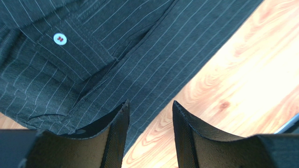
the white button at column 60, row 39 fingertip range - 4.4 inches
